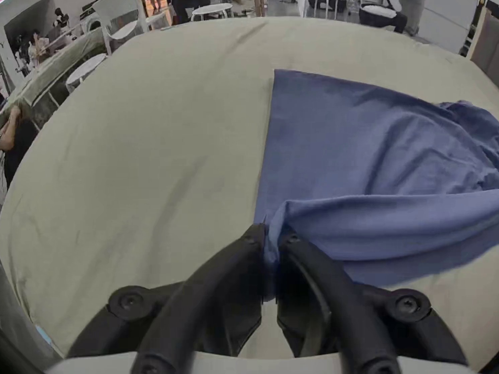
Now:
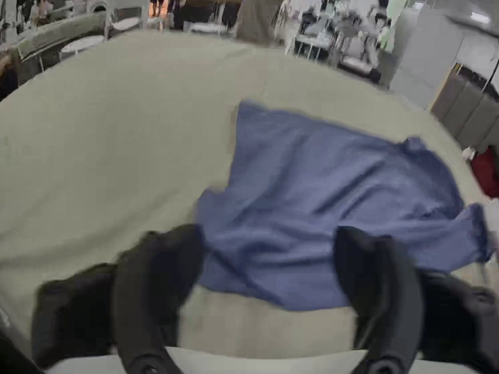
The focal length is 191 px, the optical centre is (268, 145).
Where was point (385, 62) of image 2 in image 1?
[408, 3]
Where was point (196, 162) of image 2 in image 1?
[217, 215]
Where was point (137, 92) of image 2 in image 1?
[139, 122]
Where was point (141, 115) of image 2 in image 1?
[147, 157]
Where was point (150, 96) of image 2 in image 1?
[153, 125]
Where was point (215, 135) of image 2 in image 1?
[234, 167]
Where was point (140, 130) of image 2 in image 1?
[148, 179]
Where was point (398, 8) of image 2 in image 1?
out of view
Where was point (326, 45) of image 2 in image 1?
out of view
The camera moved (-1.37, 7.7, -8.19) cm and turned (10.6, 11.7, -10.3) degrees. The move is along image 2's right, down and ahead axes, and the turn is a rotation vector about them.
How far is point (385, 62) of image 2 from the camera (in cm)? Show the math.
Match in image 1: (408, 3)
Lens distortion: too large to triangulate
Depth ≈ 303.1 cm
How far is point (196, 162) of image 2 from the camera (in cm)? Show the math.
Match in image 1: (217, 215)
Lens distortion: too large to triangulate
Depth ≈ 25.4 cm
